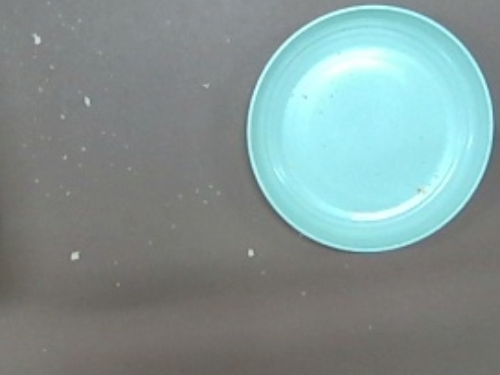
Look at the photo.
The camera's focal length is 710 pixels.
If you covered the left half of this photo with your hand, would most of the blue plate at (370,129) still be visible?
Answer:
yes
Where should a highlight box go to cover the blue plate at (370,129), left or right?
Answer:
right
